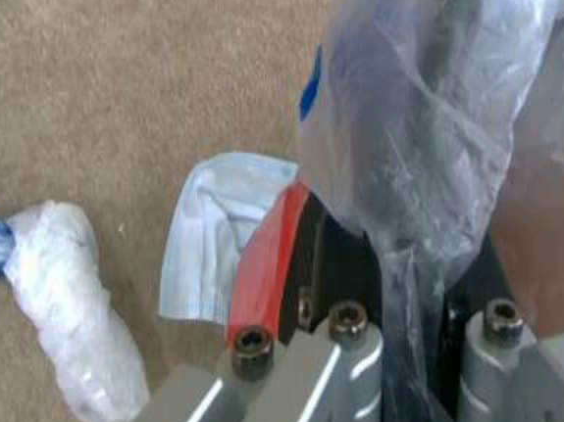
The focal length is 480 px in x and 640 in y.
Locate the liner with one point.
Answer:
(449, 50)

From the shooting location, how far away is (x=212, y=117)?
16.63 inches

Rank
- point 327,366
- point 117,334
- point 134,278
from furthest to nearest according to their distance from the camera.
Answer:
point 134,278 → point 117,334 → point 327,366

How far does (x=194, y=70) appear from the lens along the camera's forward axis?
0.424 metres

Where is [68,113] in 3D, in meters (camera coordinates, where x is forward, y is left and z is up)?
(0.409, 0.169, 0.059)

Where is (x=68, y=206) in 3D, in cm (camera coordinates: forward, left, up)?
(37.6, 15.5, 0.3)

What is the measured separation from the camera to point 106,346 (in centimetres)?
34.9

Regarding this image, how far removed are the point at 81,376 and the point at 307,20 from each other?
0.284m

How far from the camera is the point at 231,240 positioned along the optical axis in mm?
393

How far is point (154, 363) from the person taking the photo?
0.396 meters

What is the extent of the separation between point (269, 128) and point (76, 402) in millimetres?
214

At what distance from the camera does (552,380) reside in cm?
7.6

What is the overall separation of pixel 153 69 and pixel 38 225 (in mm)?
131

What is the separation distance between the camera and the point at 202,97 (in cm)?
42.3

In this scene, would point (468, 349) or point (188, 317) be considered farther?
point (188, 317)

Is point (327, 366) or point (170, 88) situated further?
point (170, 88)

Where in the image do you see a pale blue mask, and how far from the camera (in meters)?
(214, 226), 0.385 meters

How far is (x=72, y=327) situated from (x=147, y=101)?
5.86 inches

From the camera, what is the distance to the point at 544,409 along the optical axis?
79 millimetres
